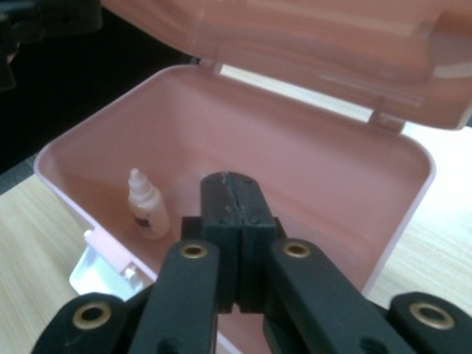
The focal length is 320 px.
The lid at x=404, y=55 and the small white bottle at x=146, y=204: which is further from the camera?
the small white bottle
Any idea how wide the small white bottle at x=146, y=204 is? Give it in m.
0.028 metres
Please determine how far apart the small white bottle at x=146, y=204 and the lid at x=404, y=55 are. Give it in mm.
208 millimetres
